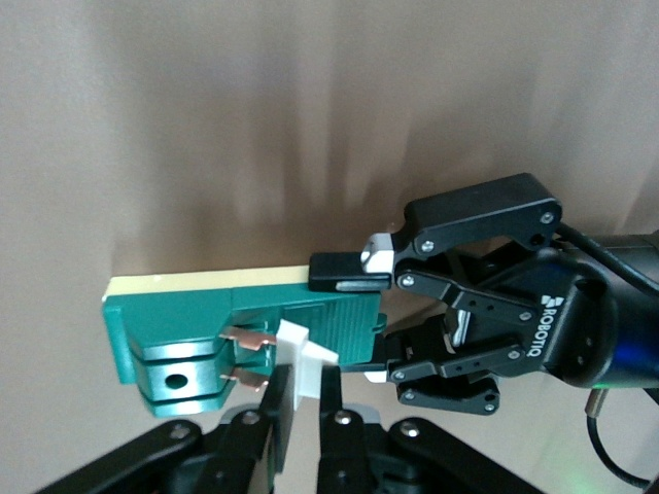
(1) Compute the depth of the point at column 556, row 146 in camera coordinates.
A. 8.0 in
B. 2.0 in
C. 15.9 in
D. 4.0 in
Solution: A. 8.0 in
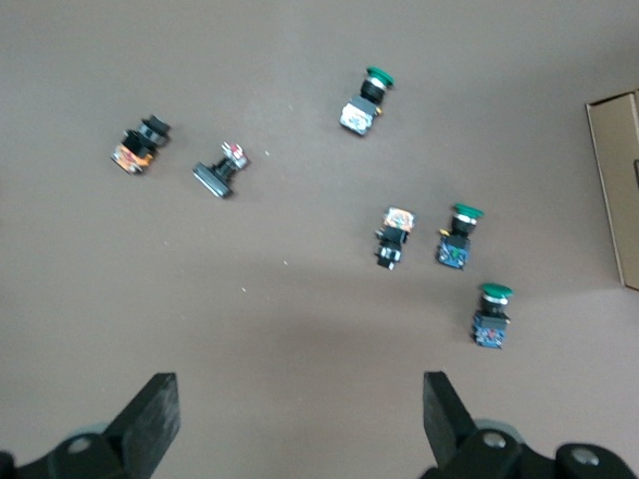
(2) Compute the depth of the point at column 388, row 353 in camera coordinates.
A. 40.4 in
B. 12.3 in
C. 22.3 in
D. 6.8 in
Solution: C. 22.3 in
